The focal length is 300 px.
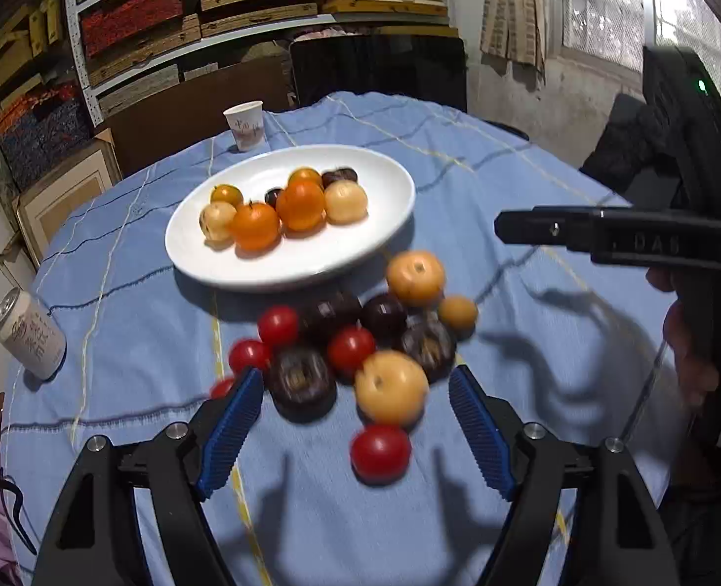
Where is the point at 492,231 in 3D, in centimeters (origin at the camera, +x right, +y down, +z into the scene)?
(12.7, -5.9, 26.9)

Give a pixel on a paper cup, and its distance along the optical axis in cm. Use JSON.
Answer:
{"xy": [245, 124], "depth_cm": 44.5}

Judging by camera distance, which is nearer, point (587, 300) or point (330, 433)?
point (330, 433)

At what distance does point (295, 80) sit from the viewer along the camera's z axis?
1063 mm

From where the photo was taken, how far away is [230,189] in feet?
0.947

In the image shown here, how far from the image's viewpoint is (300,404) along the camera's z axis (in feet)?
0.534

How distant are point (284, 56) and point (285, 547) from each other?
1.536 m

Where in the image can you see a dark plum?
(340, 176)

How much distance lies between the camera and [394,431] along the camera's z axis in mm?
141

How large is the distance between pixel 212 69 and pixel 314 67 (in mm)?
469

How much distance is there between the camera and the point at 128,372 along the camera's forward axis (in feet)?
0.631

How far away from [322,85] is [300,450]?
1.413 m

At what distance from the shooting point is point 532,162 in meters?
0.377

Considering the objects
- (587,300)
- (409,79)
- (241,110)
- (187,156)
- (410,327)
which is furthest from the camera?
(409,79)

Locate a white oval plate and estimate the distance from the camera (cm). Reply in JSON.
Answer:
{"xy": [384, 213], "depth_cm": 28.9}

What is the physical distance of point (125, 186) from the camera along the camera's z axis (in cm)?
48.3

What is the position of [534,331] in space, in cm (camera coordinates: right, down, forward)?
(12.7, 2.8, 19.6)

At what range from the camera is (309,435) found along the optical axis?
164 mm

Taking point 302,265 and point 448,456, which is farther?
point 302,265

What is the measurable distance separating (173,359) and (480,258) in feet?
0.887
